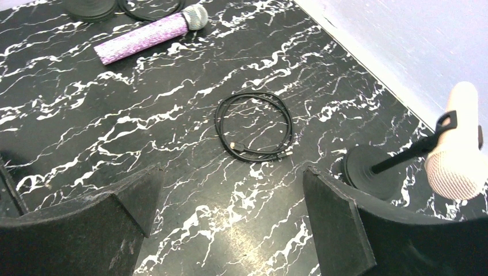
Question: If a depth image from this camera shows near things brighter, would the purple glitter microphone located at (147, 37) appear brighter than the cream microphone located at (460, 146)?
A) no B) yes
Answer: A

Question: If this photo were cropped to just its right half, would most of the cream microphone located at (460, 146) survive the crop?
A) yes B) no
Answer: A

Question: Panning a tight window horizontally from the purple glitter microphone located at (147, 37) toward the cream microphone located at (460, 146): is that a pan to the right or left?
A) right B) left
Answer: A

